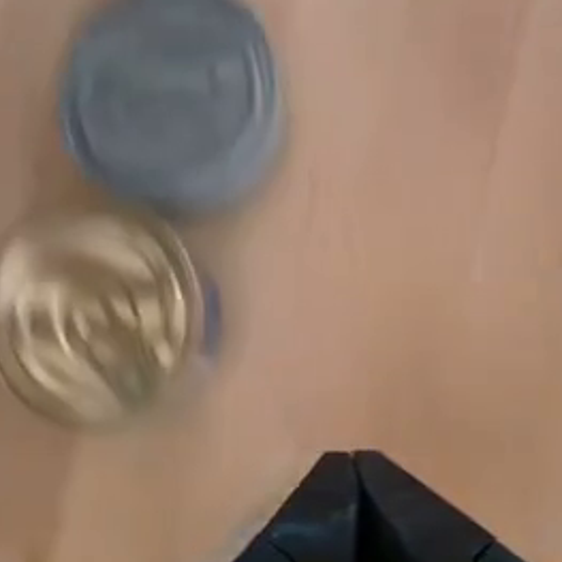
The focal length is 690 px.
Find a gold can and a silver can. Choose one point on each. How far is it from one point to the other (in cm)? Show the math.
Gold can: pixel (97, 319), depth ≈ 25.3 cm
Silver can: pixel (169, 90), depth ≈ 25.9 cm
Gap across the image ≈ 9.0 cm
Depth gap = 25.9 - 25.3 = 0.6 cm
Straight-line distance = sqrt(gap across the image^2 + depth gap^2) = sqrt(9.0^2 + 0.6^2) = 9.0 cm
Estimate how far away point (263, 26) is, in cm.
28.6
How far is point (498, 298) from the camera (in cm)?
27.1
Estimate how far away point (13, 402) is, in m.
0.303
